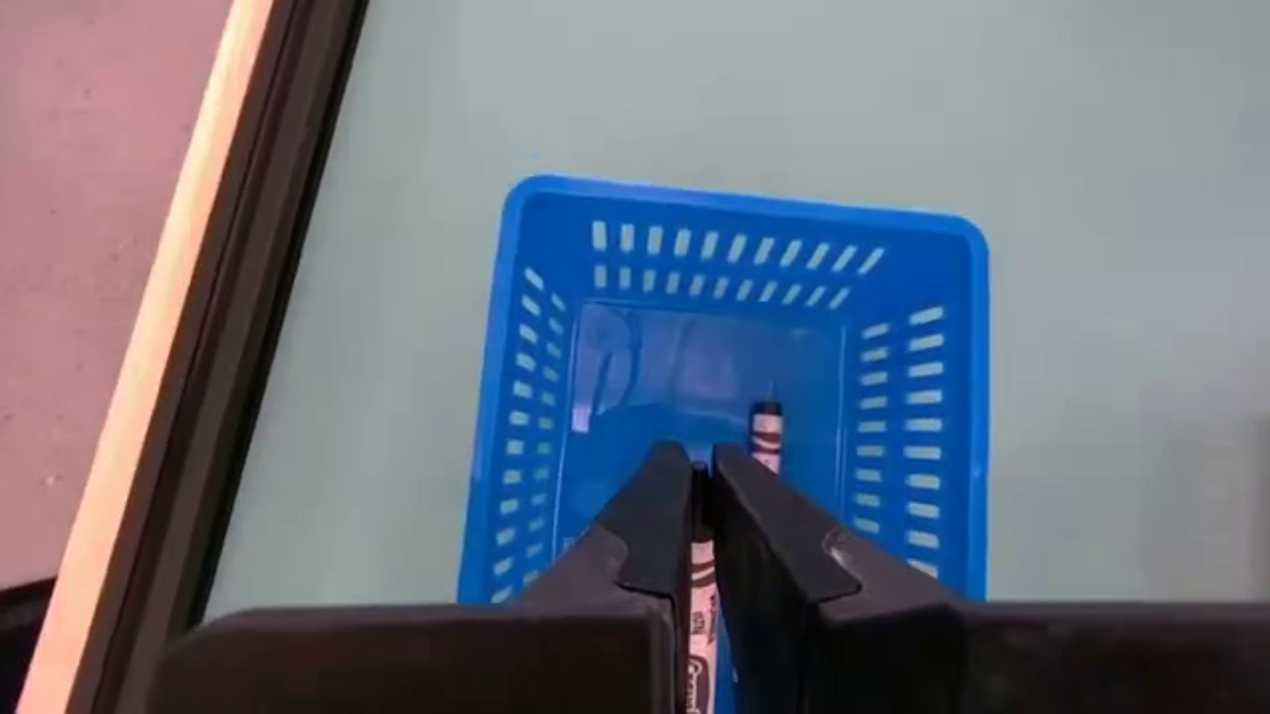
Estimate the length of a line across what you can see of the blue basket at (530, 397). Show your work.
Actual span ≈ 11.9 cm
Edge pixels: (481, 389), (987, 389)
Span in the image = 987 − 481 = 506 px
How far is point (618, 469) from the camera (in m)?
0.198
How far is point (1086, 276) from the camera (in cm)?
21.1
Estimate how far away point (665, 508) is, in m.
0.079
